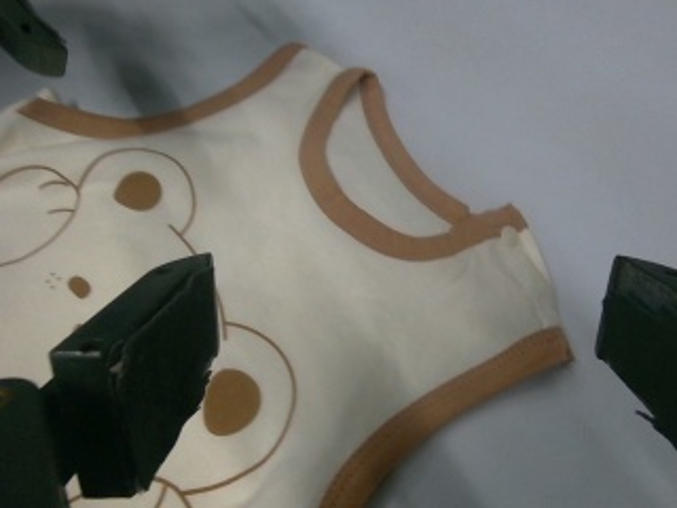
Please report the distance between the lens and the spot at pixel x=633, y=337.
8.0 cm
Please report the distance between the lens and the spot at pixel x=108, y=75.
27.6 cm
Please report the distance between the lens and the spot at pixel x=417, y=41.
26.5 cm
